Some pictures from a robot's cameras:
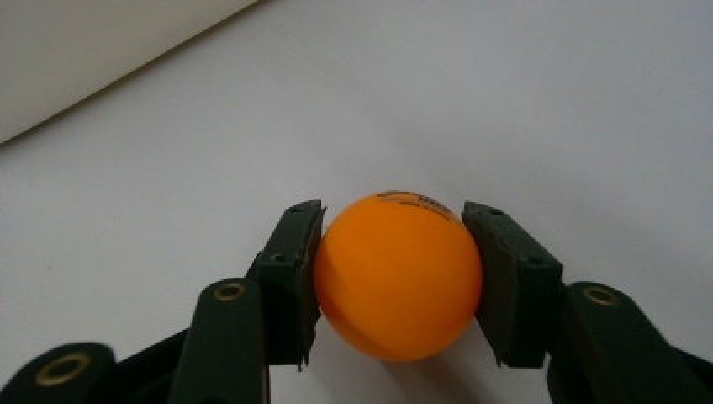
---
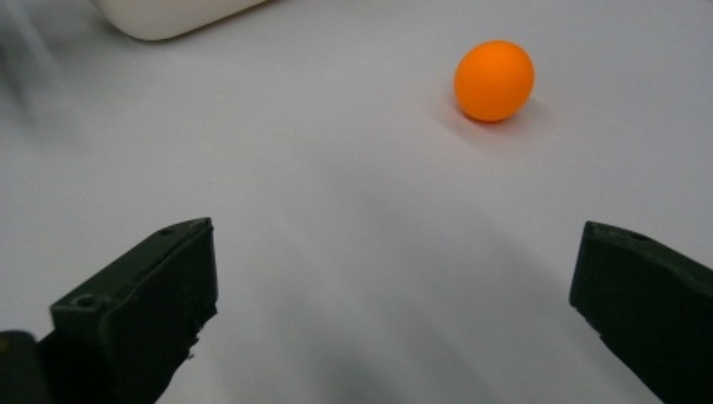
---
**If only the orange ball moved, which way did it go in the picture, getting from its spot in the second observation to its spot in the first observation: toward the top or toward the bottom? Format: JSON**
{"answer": "toward the bottom"}

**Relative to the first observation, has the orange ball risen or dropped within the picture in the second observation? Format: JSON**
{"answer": "risen"}

